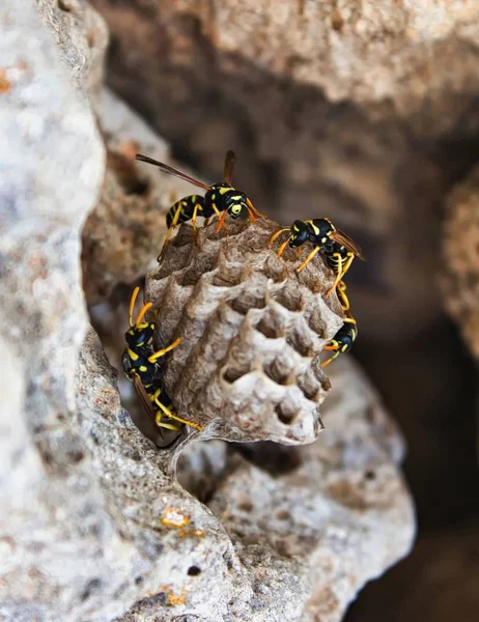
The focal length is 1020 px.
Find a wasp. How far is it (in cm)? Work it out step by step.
Location: (148, 368)
Edge pixels: (133, 290), (167, 428)
Size in pixels = √((167 − 133)² + (428 − 290)²) = 142 px
Actual size ≈ 1.8 cm
Depth = focal length × actual size / size in pixels = 1020 × 1.8 / 142 = 12.9 cm
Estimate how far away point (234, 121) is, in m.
0.185
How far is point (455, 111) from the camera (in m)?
0.169
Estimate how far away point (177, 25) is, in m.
0.163
